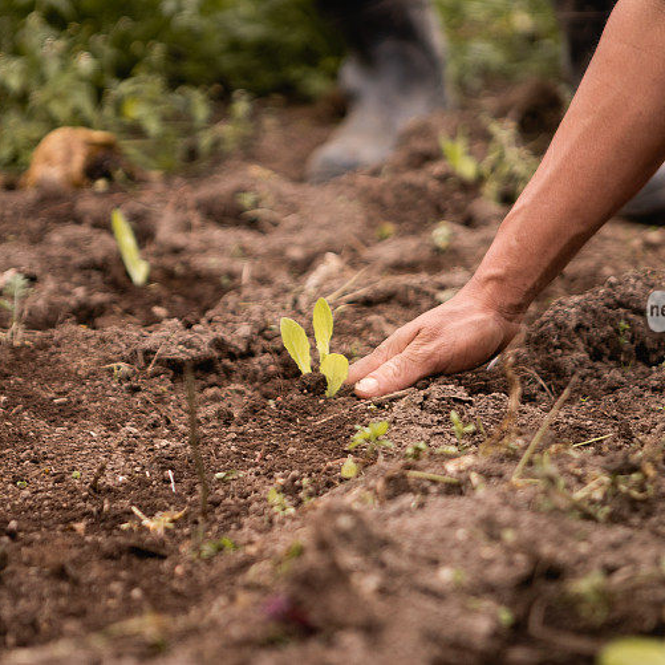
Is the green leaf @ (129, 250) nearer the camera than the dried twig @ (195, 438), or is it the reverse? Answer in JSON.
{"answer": "dried twig"}
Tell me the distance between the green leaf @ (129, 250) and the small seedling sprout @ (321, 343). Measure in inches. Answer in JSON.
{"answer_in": 12.1}
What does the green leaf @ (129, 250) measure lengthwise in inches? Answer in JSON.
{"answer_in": 3.2}
